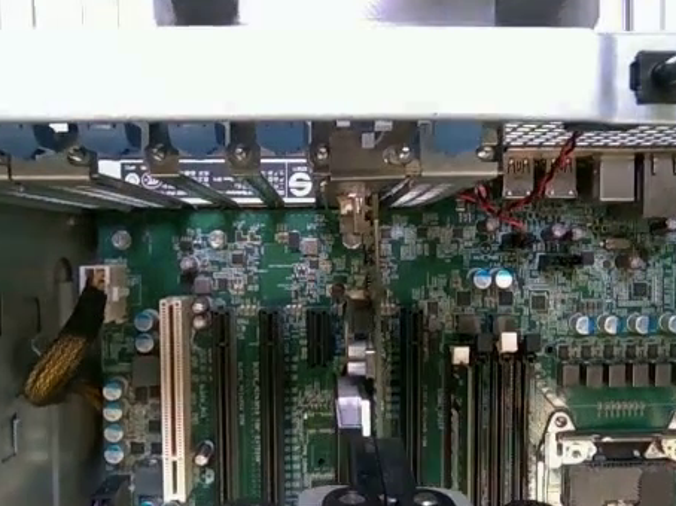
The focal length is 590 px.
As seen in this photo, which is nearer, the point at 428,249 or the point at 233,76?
the point at 233,76

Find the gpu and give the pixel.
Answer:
[358,374]

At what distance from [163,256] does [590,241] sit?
188 mm

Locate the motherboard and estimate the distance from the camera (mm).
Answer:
(571, 314), 260 mm

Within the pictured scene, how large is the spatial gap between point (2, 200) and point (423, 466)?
0.642ft

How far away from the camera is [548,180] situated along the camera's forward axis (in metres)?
0.241

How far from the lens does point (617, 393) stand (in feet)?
0.855

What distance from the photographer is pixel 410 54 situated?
0.105 m

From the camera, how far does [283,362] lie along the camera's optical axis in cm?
25.4

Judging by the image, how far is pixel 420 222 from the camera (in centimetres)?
25.9

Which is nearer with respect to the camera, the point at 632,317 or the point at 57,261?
the point at 57,261

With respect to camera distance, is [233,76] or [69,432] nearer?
[233,76]

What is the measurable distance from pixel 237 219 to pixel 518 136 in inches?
4.90

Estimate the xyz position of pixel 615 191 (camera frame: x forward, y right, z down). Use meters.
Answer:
(0.233, 0.110, -0.024)

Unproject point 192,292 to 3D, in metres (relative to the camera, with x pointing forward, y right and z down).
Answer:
(0.255, -0.063, 0.017)

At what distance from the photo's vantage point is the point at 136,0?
0.886 ft

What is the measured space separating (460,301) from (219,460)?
0.127 m

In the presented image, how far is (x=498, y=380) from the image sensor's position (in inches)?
10.06

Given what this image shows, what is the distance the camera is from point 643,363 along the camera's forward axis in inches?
10.09
